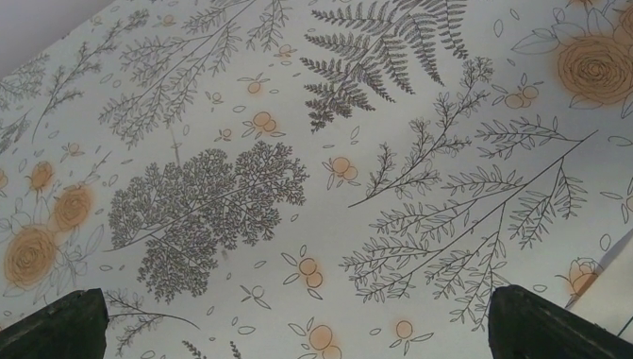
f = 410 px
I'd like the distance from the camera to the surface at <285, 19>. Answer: The surface at <285, 19> sits about 27.9cm away.
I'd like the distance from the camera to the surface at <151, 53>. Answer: The surface at <151, 53> sits about 28.9cm away.
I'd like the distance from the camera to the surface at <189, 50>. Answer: The surface at <189, 50> sits about 28.4cm away.
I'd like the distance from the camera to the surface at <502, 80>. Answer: The surface at <502, 80> sits about 24.3cm away.
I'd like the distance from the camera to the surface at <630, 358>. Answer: The surface at <630, 358> sits about 6.4cm away.
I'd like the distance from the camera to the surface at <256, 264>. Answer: The surface at <256, 264> sits about 23.3cm away.
